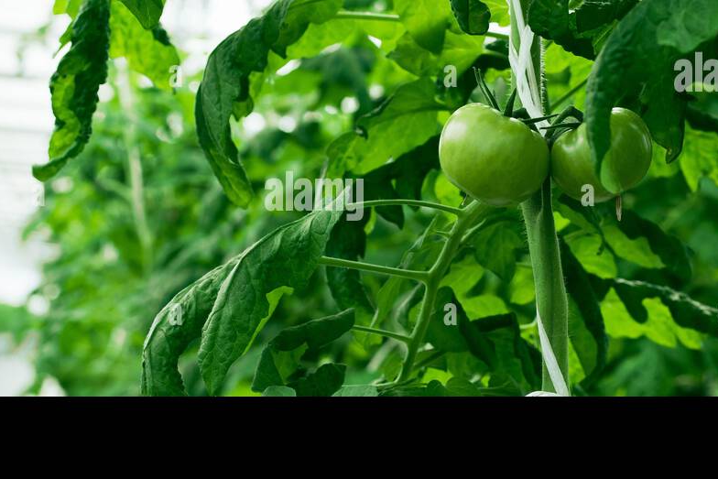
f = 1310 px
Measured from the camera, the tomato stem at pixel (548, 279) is 86.1 centimeters away.
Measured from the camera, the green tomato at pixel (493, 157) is 78.4 centimeters away.
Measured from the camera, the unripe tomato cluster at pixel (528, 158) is 78.9 centimeters away.
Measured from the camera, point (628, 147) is 78.5 centimeters away.
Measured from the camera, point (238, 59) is 96.0 centimeters away.
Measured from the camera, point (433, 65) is 109.7 centimeters away.
